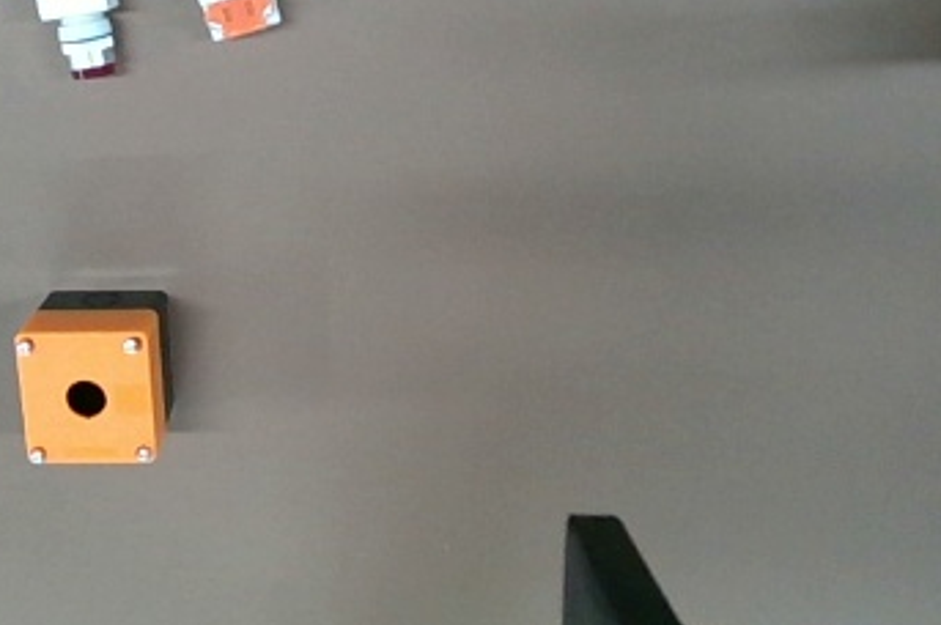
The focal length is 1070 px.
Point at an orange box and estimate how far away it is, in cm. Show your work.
Position in the image: (94, 352)
Edges: (93, 291), (93, 461)
Size in pixels = 461 - 291 = 170 px
Real size ≈ 9.5 cm
Distance = focal length * real size / size in pixels = 1070 * 9.5 / 170 = 59.8 cm
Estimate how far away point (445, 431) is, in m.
0.638
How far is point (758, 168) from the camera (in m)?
0.592
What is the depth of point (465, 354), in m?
0.625
